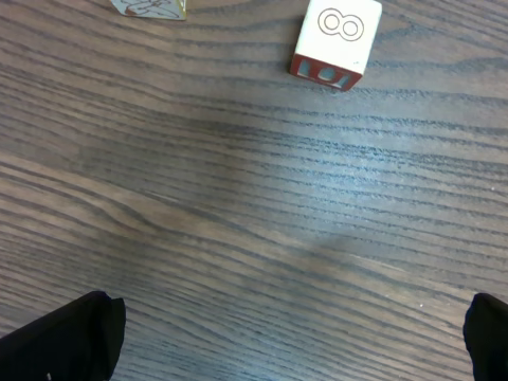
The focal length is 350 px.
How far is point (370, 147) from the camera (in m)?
0.173
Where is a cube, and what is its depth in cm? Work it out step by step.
Pixel: (340, 25)
Edge pixels: (301, 28), (370, 49)
Apparent span = √((370 - 301)² + (49 - 28)²) = 72 px
Real span ≈ 2.9 cm
Depth = focal length × real span / apparent span = 350 × 2.9 / 72 = 14.1 cm
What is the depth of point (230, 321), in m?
0.173
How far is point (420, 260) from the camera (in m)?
0.176
